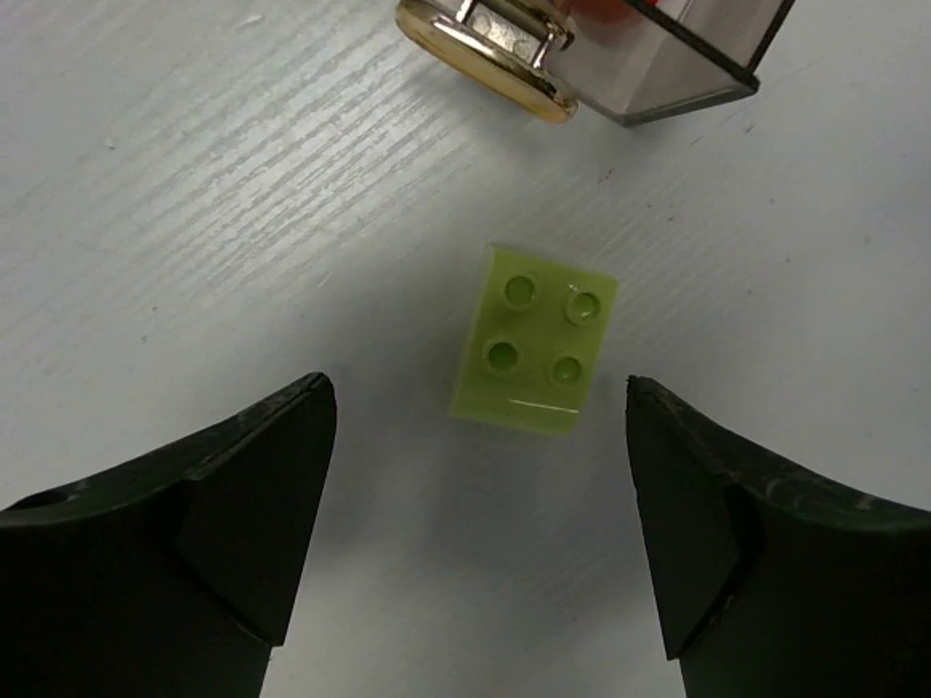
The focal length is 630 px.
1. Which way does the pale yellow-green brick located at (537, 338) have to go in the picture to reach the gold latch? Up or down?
up
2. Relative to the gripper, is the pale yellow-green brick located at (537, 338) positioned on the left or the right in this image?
right
